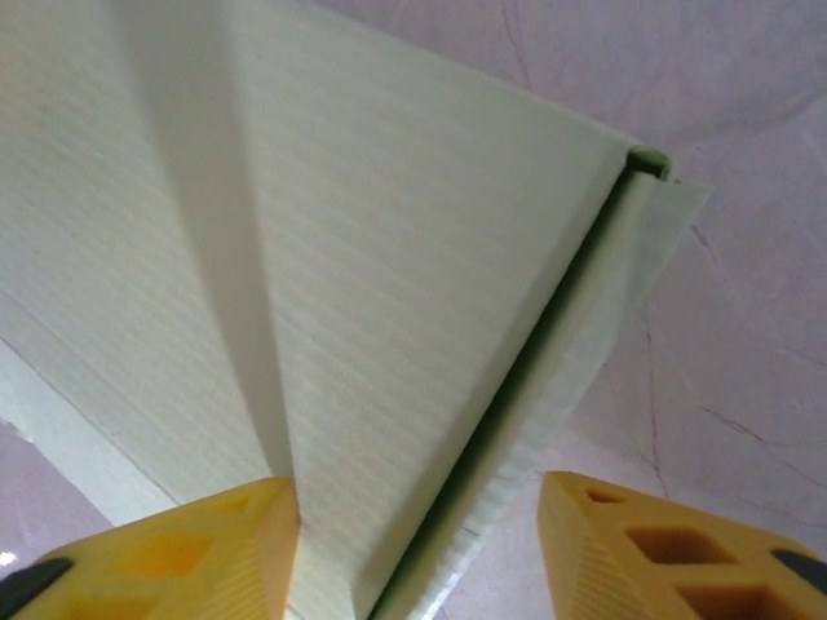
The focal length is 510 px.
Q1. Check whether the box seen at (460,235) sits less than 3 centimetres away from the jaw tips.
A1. no

